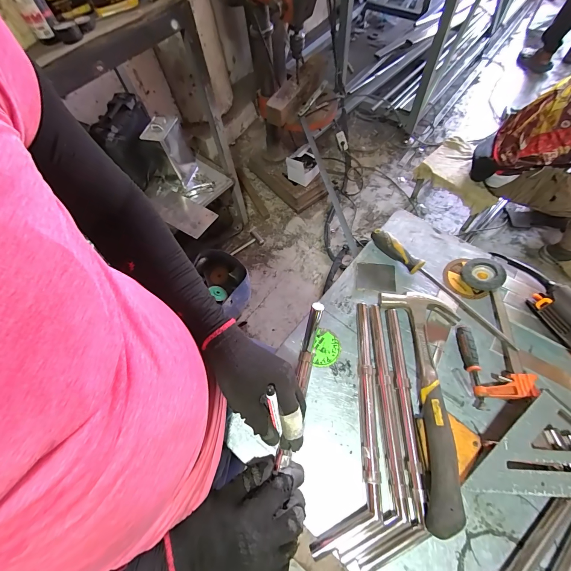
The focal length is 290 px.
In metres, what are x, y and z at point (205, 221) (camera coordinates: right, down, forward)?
(-0.349, -0.277, 1.277)

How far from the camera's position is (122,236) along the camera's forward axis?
359 millimetres

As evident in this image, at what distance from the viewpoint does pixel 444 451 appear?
15.10 inches

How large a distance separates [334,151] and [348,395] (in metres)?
1.89

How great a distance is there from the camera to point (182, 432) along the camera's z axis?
30.0 cm

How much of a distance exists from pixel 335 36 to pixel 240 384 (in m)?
2.77

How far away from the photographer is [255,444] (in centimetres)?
44.4

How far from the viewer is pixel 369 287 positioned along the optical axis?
1.785 ft

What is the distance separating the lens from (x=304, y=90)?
53.68 inches

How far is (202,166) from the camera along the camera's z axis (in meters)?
1.48

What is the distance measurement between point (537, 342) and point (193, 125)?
2.25 meters

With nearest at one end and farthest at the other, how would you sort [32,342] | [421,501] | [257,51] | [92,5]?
[32,342], [421,501], [92,5], [257,51]

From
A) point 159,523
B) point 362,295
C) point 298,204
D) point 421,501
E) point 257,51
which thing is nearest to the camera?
point 159,523

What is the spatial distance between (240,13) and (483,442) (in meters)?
2.18

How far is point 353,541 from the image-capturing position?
0.37 meters

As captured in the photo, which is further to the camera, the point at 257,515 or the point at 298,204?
the point at 298,204

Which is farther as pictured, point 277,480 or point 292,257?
point 292,257

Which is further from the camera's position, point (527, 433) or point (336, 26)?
point (336, 26)

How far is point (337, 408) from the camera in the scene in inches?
17.97

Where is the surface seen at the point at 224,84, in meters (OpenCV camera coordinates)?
(-0.432, -1.422, 2.082)

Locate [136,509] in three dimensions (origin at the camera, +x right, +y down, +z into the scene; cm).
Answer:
(-13.3, 20.0, 26.2)

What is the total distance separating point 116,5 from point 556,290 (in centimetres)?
119.0

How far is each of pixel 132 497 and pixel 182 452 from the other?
0.06m
